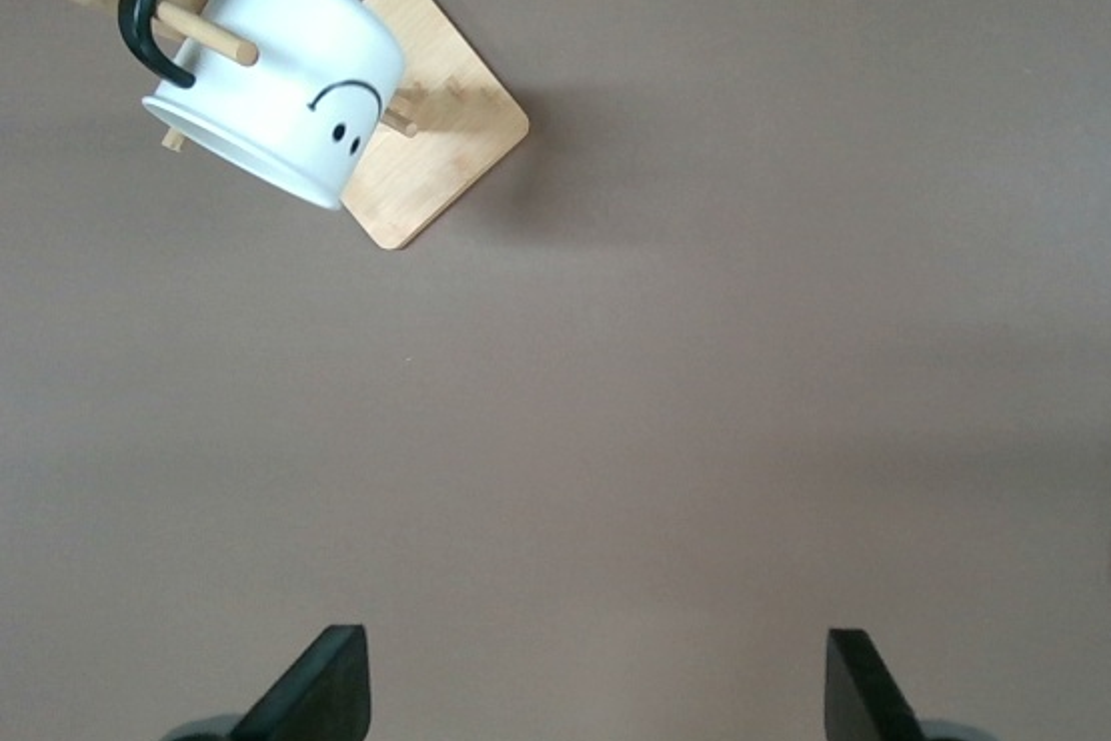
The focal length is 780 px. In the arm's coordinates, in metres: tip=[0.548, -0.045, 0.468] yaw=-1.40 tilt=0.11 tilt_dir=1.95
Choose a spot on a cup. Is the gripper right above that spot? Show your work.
Cup: pixel (295, 117)
Spot straight below the gripper: (695, 388)
Error right in the picture ≈ -0.159 m
Error up in the picture ≈ 0.159 m
Picture right, in the arm's axes = (cos(yaw), sin(yaw)) = (cos(-1.40), sin(-1.40)) = (0.170, -0.985)
Picture up, in the arm's axes = (-sin(yaw), cos(yaw)) = (0.985, 0.170)
Move = error right × picture right + error up × picture up = -0.159 × (0.170, -0.985) + 0.159 × (0.985, 0.170) = (0.130, 0.184) m
Goal = tip + move = (0.548, -0.045) + (0.130, 0.184) = (0.678, 0.139) m
Length of the move = √(0.130² + 0.184²) = 0.225 m
Lined up (within 0.02 m)? 0.225 ≥ 0.02, so no
